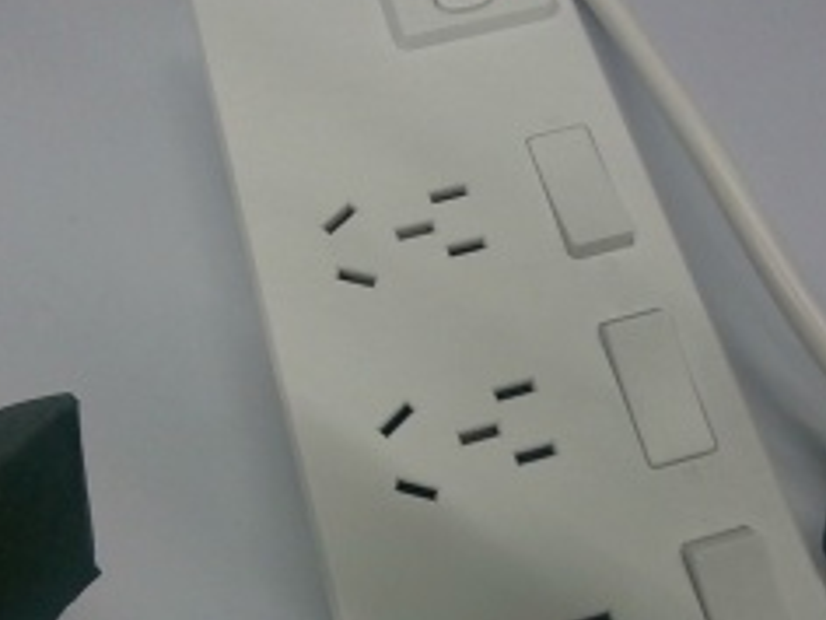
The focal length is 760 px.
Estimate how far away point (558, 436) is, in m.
0.143
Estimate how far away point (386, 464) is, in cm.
14.3
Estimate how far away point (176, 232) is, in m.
0.185
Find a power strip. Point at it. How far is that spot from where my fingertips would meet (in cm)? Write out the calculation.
Where the fingertips would meet: pixel (443, 414), depth ≈ 11.2 cm
Power strip: pixel (519, 408), depth ≈ 14.5 cm
Forward = object depth - fingertip depth = 14.5 - 11.2 = 3.3 cm
Right of the fingertips ≈ 1.7 cm
Down from the fingertips ≈ 0.1 cm
Distance = √(forward² + right² + down²) = √(3.3² + 1.7² + 0.1²) = 3.7 cm
